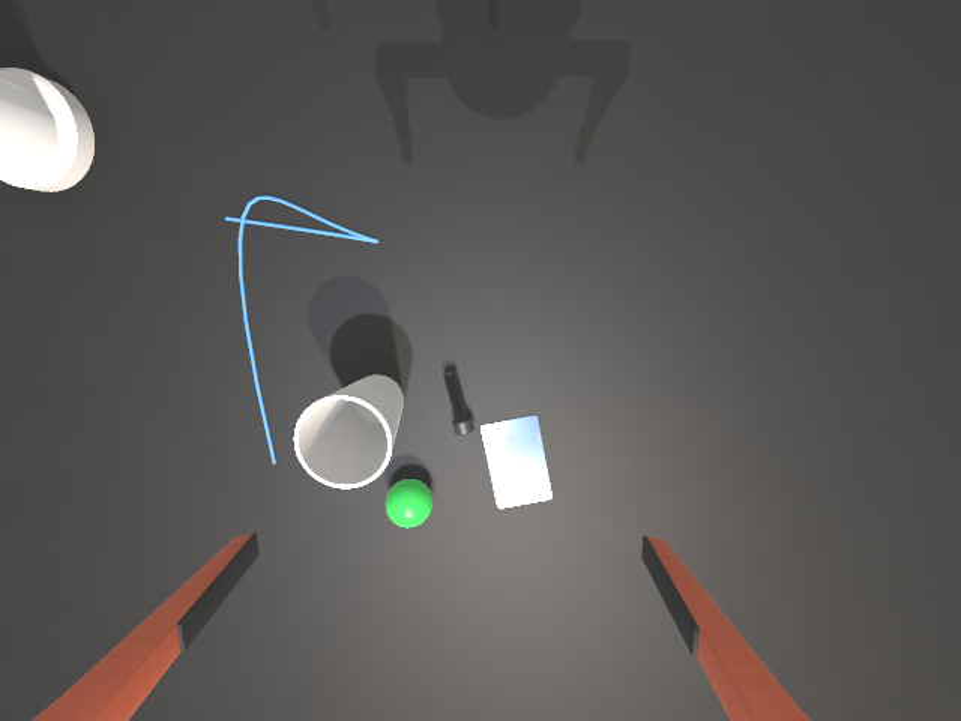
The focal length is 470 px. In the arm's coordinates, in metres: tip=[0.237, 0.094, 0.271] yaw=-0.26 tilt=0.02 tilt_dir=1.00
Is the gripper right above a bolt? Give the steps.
Bolt: pixel (458, 407)
Spot straight below the gripper: (474, 349)
Gap right in the image ~ -0.014 m
Gap up in the image ~ -0.050 m
Image right, in the arm's axes = (cos(yaw), sin(yaw)) = (cos(-0.26), sin(-0.26)) = (0.966, -0.257)
Image up, in the arm's axes = (-sin(yaw), cos(yaw)) = (0.257, 0.966)
Move = gap right * image right + gap up * image up = -0.014 * (0.966, -0.257) + (-0.050) * (0.257, 0.966) = (-0.026, -0.045) m
Target = tip + move = (0.237, 0.094) + (-0.026, -0.045) = (0.211, 0.049) m
Distance to move = sqrt((-0.026)**2 + (-0.045)**2) = 0.052 m
Lined up (within 0.02 m)? 0.052 >= 0.02, so no
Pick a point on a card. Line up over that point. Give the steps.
Card: pixel (517, 461)
Spot straight below the gripper: (474, 349)
Gap right in the image ~ 0.041 m
Gap up in the image ~ -0.107 m
Image right, in the arm's axes = (cos(yaw), sin(yaw)) = (cos(-0.26), sin(-0.26)) = (0.966, -0.257)
Image up, in the arm's axes = (-sin(yaw), cos(yaw)) = (0.257, 0.966)
Move = gap right * image right + gap up * image up = 0.041 * (0.966, -0.257) + (-0.107) * (0.257, 0.966) = (0.012, -0.114) m
Target = tip + move = (0.237, 0.094) + (0.012, -0.114) = (0.249, -0.020) m
Distance to move = sqrt(0.012**2 + (-0.114)**2) = 0.115 m
Lined up before the move (within 0.02 m)? 0.115 >= 0.02, so no
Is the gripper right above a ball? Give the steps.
Ball: pixel (409, 502)
Spot straight below the gripper: (474, 349)
Gap right in the image ~ -0.056 m
Gap up in the image ~ -0.128 m
Image right, in the arm's axes = (cos(yaw), sin(yaw)) = (cos(-0.26), sin(-0.26)) = (0.966, -0.257)
Image up, in the arm's axes = (-sin(yaw), cos(yaw)) = (0.257, 0.966)
Move = gap right * image right + gap up * image up = -0.056 * (0.966, -0.257) + (-0.128) * (0.257, 0.966) = (-0.087, -0.109) m
Target = tip + move = (0.237, 0.094) + (-0.087, -0.109) = (0.150, -0.015) m
Distance to move = sqrt((-0.087)**2 + (-0.109)**2) = 0.139 m
Lined up (within 0.02 m)? 0.139 >= 0.02, so no
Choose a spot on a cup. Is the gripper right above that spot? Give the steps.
Cup: pixel (350, 433)
Spot straight below the gripper: (474, 349)
Gap right in the image ~ -0.105 m
Gap up in the image ~ -0.065 m
Image right, in the arm's axes = (cos(yaw), sin(yaw)) = (cos(-0.26), sin(-0.26)) = (0.966, -0.257)
Image up, in the arm's axes = (-sin(yaw), cos(yaw)) = (0.257, 0.966)
Move = gap right * image right + gap up * image up = -0.105 * (0.966, -0.257) + (-0.065) * (0.257, 0.966) = (-0.118, -0.036) m
Target = tip + move = (0.237, 0.094) + (-0.118, -0.036) = (0.119, 0.058) m
Distance to move = sqrt((-0.118)**2 + (-0.036)**2) = 0.123 m
Lined up (within 0.02 m)? 0.123 >= 0.02, so no
